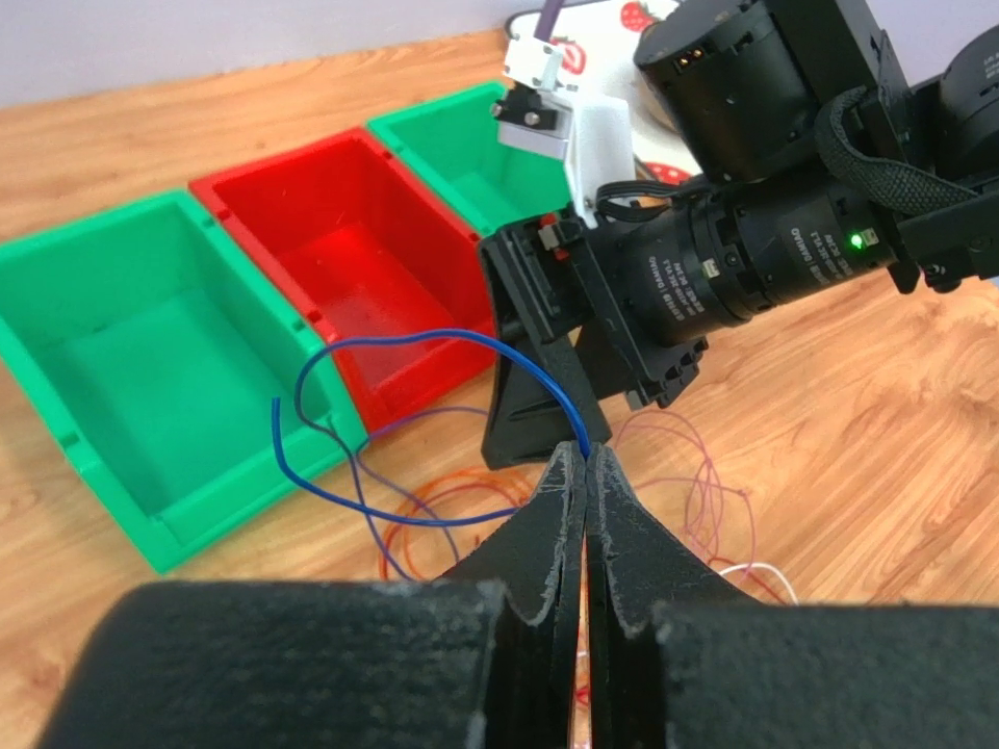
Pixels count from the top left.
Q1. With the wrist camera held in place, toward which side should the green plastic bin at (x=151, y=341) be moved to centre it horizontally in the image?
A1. right

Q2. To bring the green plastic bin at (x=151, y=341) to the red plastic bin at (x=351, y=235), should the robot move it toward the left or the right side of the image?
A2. right

